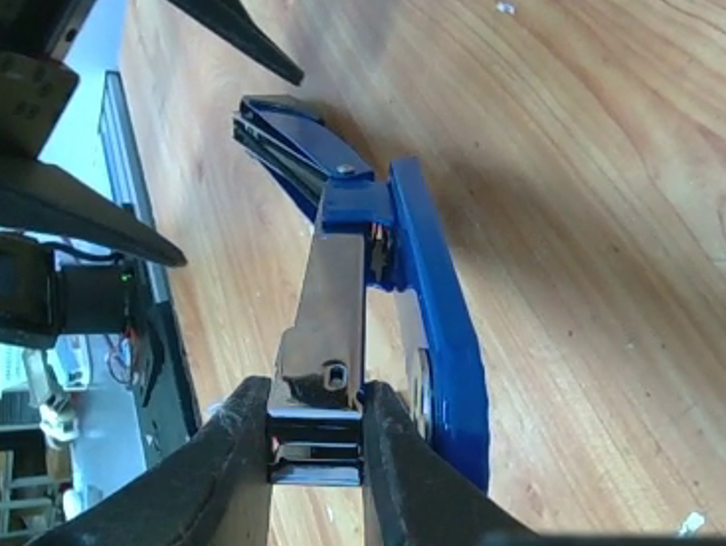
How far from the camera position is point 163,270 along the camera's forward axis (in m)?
0.661

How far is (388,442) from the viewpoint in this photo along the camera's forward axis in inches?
4.32

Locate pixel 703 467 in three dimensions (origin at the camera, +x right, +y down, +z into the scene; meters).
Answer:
(0.074, 0.043, 0.166)

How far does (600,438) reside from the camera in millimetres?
194

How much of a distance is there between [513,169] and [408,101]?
68 millimetres

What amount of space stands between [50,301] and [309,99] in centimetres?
37.3

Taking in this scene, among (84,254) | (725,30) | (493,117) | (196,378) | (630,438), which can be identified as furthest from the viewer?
(84,254)

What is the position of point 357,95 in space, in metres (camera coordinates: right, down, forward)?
(-0.002, -0.072, 0.319)

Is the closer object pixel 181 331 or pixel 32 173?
pixel 32 173

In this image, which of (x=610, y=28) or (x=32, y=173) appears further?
(x=32, y=173)

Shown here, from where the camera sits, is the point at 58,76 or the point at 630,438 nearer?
the point at 630,438

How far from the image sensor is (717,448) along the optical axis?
0.164 metres

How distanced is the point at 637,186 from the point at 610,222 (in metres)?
0.012

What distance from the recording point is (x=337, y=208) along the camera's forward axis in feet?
0.723

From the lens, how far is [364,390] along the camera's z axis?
14.5cm

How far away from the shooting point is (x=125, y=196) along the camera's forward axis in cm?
76.4

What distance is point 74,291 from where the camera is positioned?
0.641 meters

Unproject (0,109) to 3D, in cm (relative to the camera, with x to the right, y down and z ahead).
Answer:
(-13.2, -5.9, 27.9)

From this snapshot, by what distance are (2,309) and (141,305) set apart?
0.358 ft

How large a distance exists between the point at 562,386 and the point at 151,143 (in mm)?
540

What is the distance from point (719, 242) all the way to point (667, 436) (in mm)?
46

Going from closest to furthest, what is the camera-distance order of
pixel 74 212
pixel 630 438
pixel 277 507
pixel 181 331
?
pixel 277 507 → pixel 630 438 → pixel 74 212 → pixel 181 331

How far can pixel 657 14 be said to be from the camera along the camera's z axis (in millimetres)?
181
